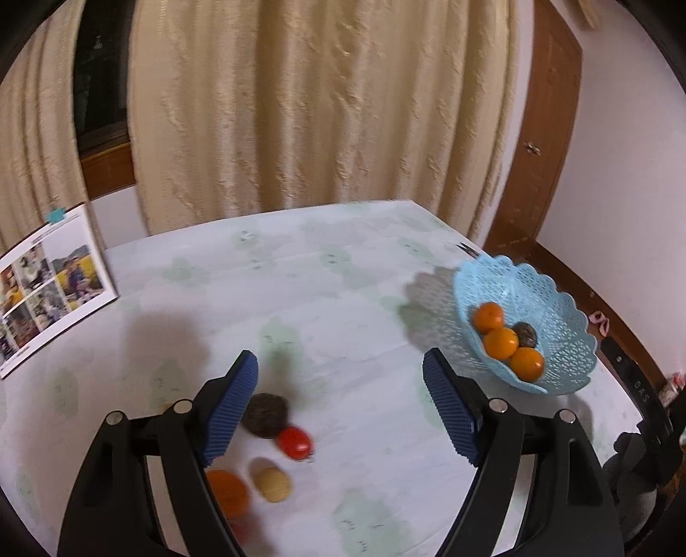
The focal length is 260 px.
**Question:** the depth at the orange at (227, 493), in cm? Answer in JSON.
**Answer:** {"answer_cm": 11.8}

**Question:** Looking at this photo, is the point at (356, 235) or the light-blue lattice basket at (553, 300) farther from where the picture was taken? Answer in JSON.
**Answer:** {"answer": "point at (356, 235)"}

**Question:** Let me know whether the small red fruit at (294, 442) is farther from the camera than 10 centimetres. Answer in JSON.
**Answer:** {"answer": true}

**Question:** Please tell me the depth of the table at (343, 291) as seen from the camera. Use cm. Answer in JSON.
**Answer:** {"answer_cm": 32.6}

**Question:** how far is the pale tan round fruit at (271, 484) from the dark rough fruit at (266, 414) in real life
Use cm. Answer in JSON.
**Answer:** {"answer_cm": 5.6}

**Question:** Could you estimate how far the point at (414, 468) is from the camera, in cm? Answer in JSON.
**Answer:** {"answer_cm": 16.8}

